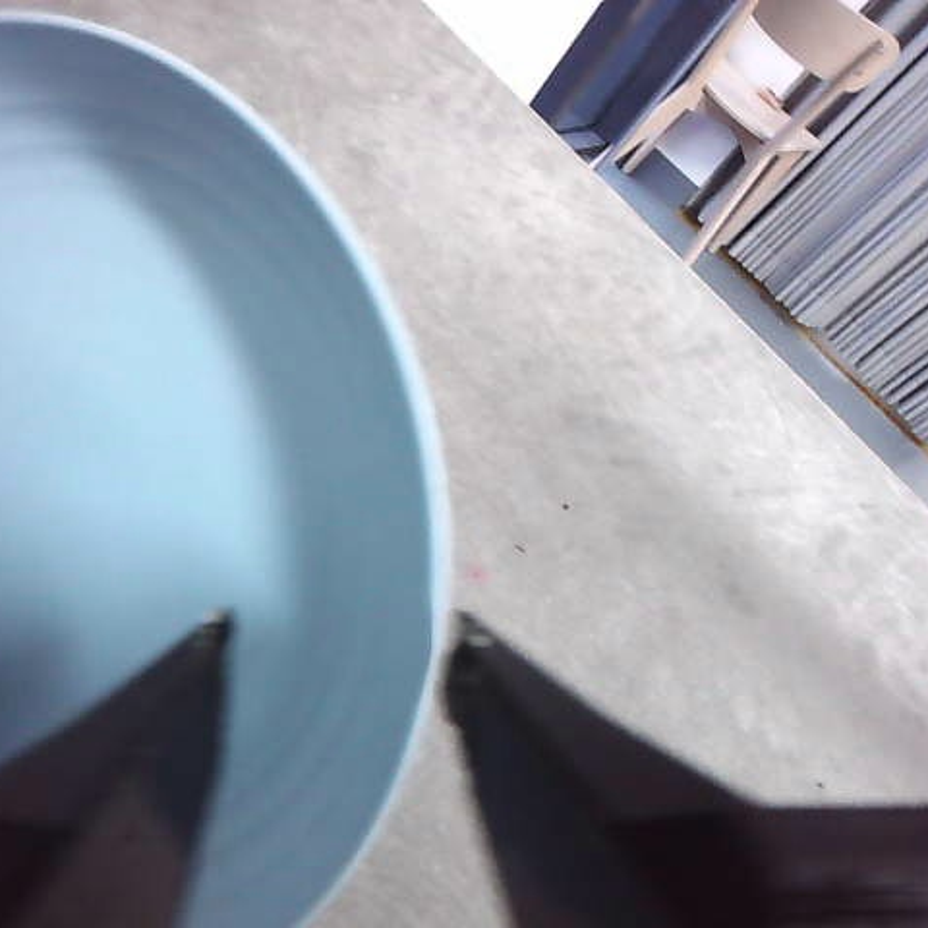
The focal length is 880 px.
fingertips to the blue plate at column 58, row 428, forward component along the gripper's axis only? 7 cm.
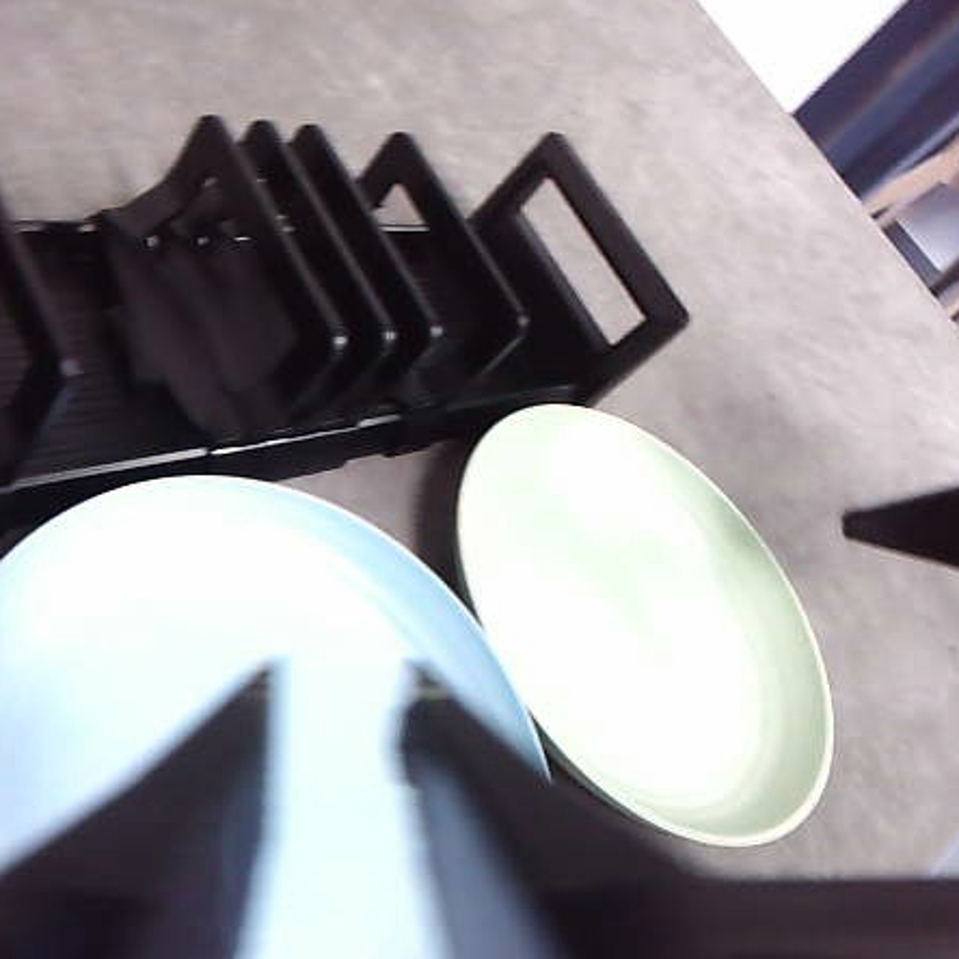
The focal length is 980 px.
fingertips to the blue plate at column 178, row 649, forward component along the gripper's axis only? 17 cm.
